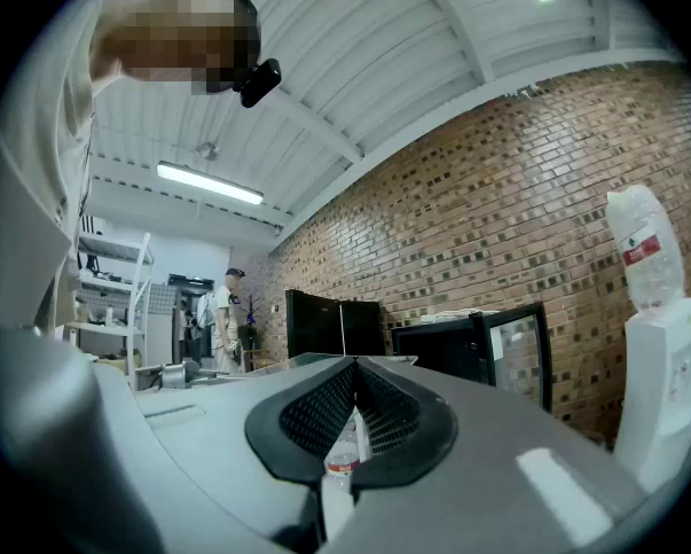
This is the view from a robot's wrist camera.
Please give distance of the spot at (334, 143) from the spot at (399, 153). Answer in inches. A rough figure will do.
The distance is about 26 inches.

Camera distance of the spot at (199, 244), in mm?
The depth is 3013 millimeters.

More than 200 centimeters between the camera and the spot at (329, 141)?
No.

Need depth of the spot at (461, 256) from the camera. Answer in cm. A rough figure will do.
Looks like 89 centimeters.

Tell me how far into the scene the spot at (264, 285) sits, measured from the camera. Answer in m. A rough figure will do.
I'd estimate 3.10 meters.

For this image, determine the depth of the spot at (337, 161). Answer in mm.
It's 1887 millimeters away.

